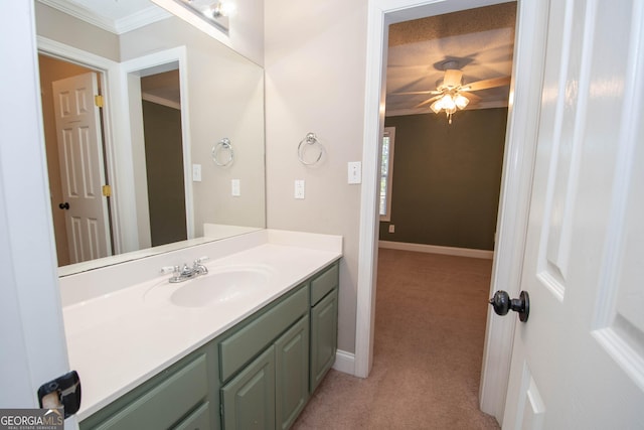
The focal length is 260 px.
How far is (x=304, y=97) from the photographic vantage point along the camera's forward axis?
67.9 inches

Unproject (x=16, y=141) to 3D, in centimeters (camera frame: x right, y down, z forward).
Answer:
(-38, -9, 33)

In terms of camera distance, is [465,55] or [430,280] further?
[430,280]

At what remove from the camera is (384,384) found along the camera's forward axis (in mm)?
1699

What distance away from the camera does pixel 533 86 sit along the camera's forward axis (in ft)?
3.65

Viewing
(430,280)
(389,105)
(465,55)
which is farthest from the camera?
(389,105)

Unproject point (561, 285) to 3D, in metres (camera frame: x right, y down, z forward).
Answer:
(0.42, 0.12, 0.47)

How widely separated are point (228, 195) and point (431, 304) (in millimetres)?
2342

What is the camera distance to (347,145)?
163 centimetres

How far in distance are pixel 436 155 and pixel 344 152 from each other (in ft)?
11.3

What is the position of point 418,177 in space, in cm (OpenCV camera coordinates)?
(170, -66, 468)

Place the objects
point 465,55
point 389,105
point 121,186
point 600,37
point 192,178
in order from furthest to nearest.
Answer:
point 389,105 → point 465,55 → point 192,178 → point 121,186 → point 600,37

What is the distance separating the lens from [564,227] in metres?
0.47

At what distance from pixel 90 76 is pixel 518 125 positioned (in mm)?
1862

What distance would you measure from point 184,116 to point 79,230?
74 cm

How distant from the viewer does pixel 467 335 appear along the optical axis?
2.25 meters

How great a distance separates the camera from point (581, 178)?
0.41 metres

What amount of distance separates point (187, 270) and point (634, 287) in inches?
54.5

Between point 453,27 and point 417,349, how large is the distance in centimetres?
261

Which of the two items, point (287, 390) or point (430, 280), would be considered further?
point (430, 280)

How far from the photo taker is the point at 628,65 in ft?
1.03

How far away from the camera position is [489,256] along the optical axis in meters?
4.35
